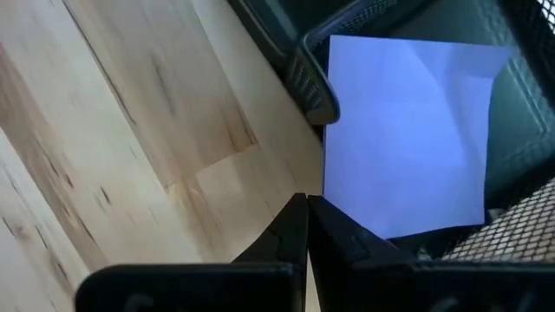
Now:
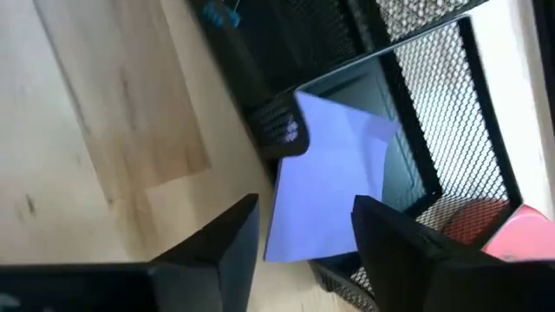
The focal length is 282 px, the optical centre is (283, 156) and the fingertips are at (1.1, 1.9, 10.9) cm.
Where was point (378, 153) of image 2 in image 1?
[477, 97]
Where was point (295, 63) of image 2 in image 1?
out of view
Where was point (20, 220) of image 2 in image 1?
[101, 208]
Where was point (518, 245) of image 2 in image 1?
out of view
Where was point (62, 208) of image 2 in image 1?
[128, 197]
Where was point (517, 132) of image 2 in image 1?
out of view
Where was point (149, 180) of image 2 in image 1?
[196, 165]
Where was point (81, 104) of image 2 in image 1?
[122, 98]
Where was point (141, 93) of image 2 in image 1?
[174, 75]
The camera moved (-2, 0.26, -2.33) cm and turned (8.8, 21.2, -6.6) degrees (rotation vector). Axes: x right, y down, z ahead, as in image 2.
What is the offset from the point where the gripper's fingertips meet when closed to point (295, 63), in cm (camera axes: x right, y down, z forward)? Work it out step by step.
Match in image 1: out of view, so can't triangulate
Depth: about 14.7 cm
Right of the camera = (x - centre x) * depth / focal length = (295 - 283) * 14.7 / 282 = 0.6 cm
Down from the camera = (y - centre y) * depth / focal length = (63 - 156) * 14.7 / 282 = -4.8 cm
From the fingertips = (right, down, depth) - fingertips = (0.6, -4.8, 14.7) - (1.1, 1.9, 10.9) = (-0.5, -6.7, 3.8) cm
Between the fingers? no
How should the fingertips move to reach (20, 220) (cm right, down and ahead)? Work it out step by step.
Match in image 1: (101, 208)
Lens distortion: small
With the camera's turn undone = (101, 208) rotated by (-8.8, -21.2, 6.6) degrees = (-134, 249)
Shift in x = -134 - 20 = -154 px
Pixels from centre = -134 - 283 = -417 px
Depth = (focal length * move right - pixels from centre * move ahead) / shift = (282 * (-2) - (-417) * (-2.33)) / (-154) = (-564 - 971.61) / (-154) = -1535.61 / (-154) = 10.0 cm
Right of the camera: about -9.5 cm
Down from the camera: about 2.3 cm
From the fingertips = (right, down, depth) - fingertips = (-9.5, 2.3, 10.0) - (1.1, 1.9, 10.9) = (-10.6, 0.4, -0.9) cm
Between the fingers? no
